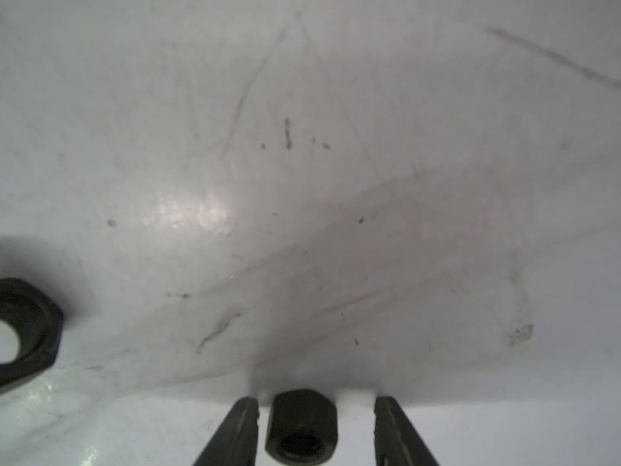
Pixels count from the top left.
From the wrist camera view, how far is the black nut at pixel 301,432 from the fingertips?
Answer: Estimated at 0.7 centimeters.
